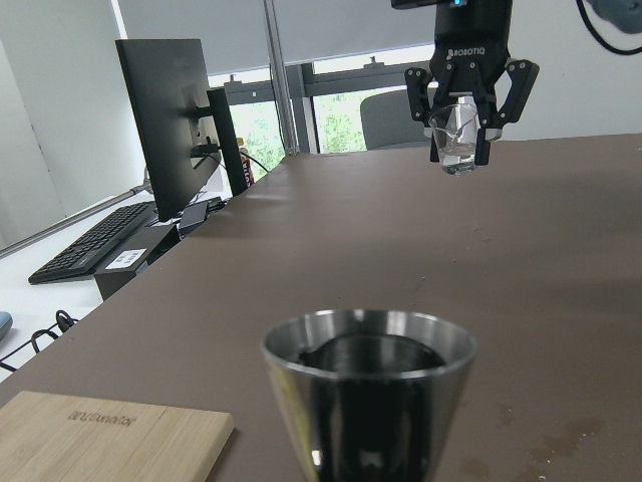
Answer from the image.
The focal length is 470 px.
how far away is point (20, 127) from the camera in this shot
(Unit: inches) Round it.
Looks like 79 in.

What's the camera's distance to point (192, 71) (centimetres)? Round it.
Approximately 107 cm.

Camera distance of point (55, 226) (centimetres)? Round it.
It's roughly 134 cm from the lens.

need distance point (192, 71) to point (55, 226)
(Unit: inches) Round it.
Approximately 25 in.

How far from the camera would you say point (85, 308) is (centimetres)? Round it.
Point (85, 308) sits about 87 cm away.

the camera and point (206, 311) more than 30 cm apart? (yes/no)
Yes.

